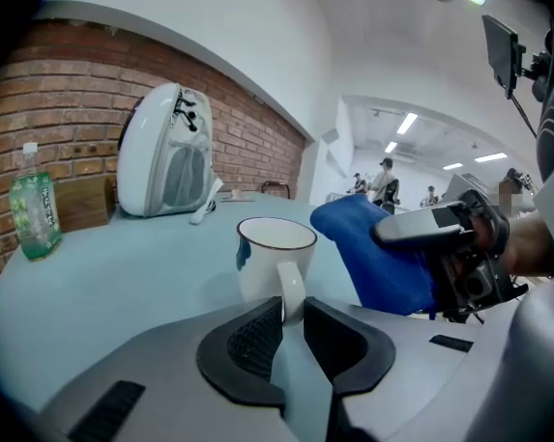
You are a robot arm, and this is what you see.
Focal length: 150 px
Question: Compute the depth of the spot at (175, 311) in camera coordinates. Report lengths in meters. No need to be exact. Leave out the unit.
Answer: 0.13

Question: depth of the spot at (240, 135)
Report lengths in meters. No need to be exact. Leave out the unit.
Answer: 0.89

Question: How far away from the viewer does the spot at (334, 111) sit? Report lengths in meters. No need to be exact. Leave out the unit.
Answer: 1.48

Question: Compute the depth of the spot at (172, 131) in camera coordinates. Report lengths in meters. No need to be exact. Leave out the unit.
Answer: 0.30

